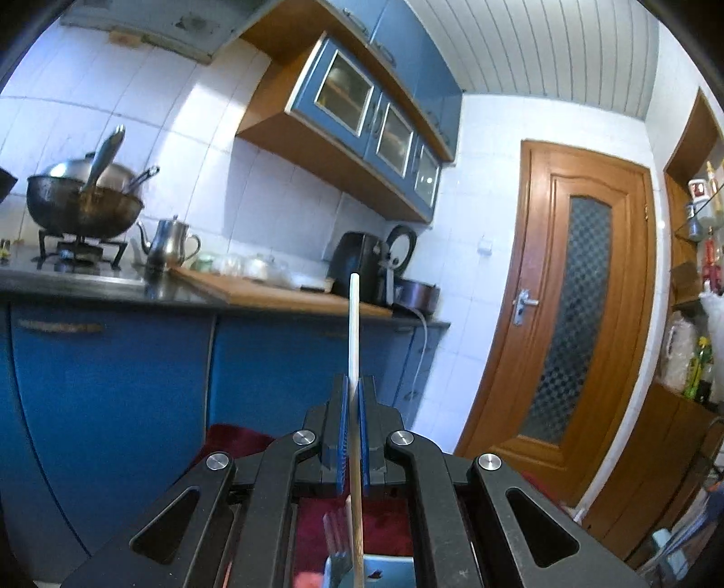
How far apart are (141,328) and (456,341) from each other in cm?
139.6

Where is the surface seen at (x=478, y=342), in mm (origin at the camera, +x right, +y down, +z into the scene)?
(642, 172, 1352)

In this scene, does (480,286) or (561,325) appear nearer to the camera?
(561,325)

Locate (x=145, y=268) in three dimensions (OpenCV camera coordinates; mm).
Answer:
(-581, -112, 607)

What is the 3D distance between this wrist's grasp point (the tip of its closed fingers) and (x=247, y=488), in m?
0.077

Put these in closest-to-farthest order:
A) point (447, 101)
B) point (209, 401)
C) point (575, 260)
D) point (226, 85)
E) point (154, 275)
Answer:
point (209, 401) < point (154, 275) < point (226, 85) < point (575, 260) < point (447, 101)

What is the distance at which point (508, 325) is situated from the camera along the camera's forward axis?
1.248 metres

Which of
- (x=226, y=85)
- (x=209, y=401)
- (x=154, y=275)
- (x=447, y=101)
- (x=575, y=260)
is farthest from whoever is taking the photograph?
(x=447, y=101)

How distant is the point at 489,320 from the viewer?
4.351 feet

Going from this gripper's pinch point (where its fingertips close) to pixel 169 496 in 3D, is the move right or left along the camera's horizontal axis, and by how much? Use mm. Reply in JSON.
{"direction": "left", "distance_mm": 46}

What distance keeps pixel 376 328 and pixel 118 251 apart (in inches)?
30.36

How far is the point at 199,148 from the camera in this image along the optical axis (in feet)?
2.366

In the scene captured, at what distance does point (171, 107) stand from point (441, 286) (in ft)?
4.944

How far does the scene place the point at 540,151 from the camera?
1136 millimetres

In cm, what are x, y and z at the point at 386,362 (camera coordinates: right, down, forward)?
(11.4, 19.7, 101.5)

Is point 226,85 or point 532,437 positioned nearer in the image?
point 226,85

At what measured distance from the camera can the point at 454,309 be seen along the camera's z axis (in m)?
1.440

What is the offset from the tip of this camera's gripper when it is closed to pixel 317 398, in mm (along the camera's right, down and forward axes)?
(-103, 208, 599)

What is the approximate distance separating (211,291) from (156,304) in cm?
15.2

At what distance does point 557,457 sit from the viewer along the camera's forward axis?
101.2 cm

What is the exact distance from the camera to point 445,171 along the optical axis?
58.80 inches

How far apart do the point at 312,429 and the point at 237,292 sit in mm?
440

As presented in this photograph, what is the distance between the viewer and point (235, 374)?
50.1cm

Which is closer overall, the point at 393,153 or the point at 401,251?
the point at 393,153

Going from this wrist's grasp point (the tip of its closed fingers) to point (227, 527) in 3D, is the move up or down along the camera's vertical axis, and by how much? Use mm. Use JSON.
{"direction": "down", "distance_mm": 20}

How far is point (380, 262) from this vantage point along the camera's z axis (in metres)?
1.126
